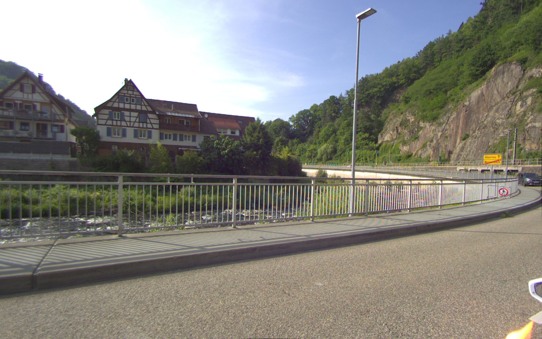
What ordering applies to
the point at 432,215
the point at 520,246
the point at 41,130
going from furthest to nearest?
the point at 41,130
the point at 432,215
the point at 520,246

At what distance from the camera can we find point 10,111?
40.5m

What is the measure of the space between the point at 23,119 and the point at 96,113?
1013 cm

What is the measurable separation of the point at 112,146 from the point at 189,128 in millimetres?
12876

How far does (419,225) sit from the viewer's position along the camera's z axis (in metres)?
8.18

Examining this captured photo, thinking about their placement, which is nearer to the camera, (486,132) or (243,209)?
(243,209)

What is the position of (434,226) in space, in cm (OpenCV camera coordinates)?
(504, 163, 868)

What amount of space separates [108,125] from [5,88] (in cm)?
1401

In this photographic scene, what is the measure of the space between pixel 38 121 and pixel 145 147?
15.2 metres

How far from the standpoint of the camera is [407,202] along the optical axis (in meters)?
10.6

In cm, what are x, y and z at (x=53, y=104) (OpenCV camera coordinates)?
(-3400, -999, 4300)

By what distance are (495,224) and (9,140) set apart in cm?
5004

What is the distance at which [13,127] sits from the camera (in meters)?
38.9

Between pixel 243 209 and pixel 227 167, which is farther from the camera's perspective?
pixel 227 167

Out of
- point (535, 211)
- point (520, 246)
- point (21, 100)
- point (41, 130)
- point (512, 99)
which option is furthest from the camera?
point (512, 99)

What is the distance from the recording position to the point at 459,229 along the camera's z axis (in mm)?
8026

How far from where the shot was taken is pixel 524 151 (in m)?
60.0

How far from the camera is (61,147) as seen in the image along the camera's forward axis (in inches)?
1512

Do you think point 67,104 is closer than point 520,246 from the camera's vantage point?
No

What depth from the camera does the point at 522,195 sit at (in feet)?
58.1

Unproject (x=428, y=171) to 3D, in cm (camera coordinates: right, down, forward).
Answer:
(3677, 5, 6589)

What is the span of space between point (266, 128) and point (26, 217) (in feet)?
162

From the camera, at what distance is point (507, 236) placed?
707cm
